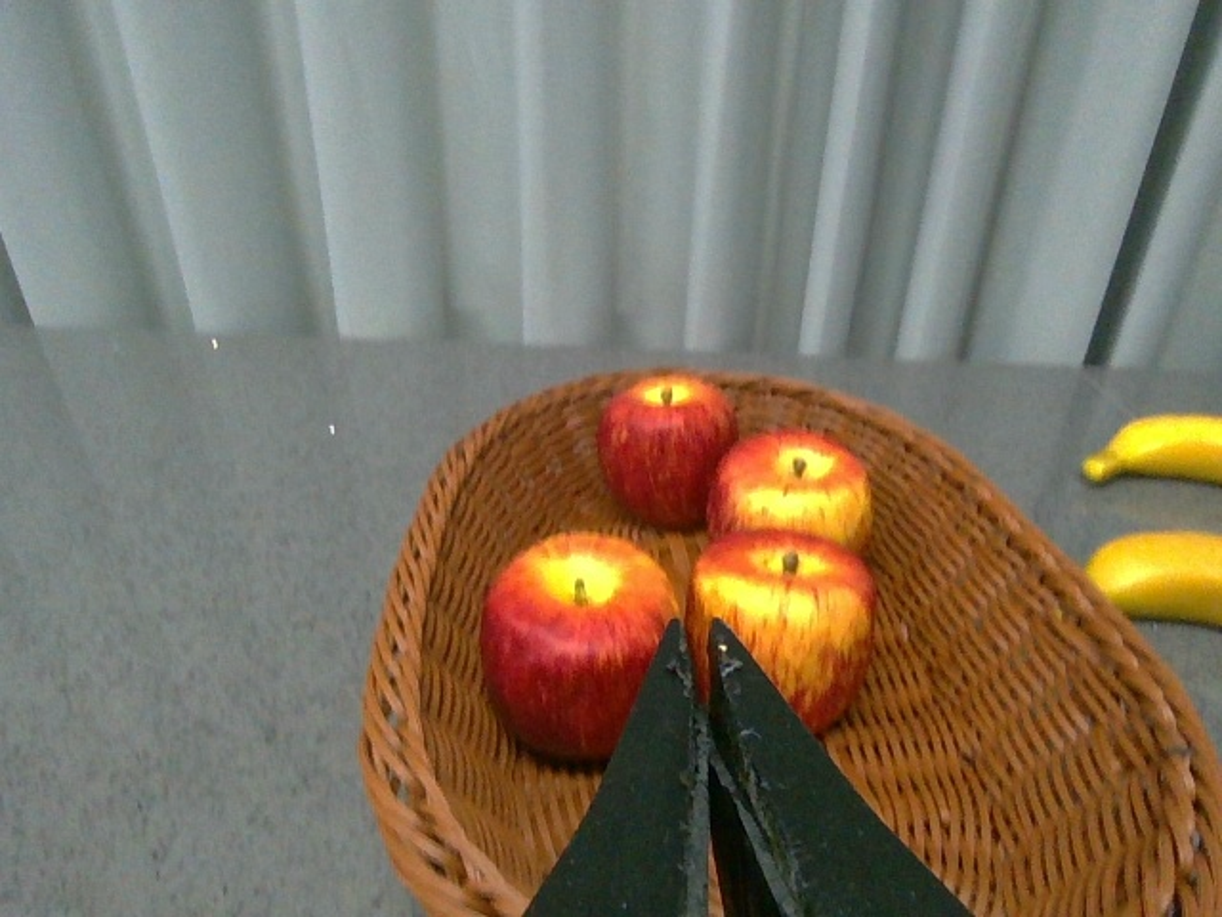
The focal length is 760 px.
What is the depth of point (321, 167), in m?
0.60
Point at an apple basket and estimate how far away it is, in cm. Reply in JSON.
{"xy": [1020, 736], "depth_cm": 25.1}
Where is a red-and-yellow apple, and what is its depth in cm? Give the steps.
Location: (795, 593)
Edges: (689, 594), (871, 652)
Apparent size = √((871 - 689)² + (652 - 594)²) = 191 px
Actual size ≈ 6.3 cm
Distance = focal length · actual size / apparent size = 760 · 6.3 / 191 = 25.1 cm
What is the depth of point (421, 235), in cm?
64.9
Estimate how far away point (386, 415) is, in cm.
53.2
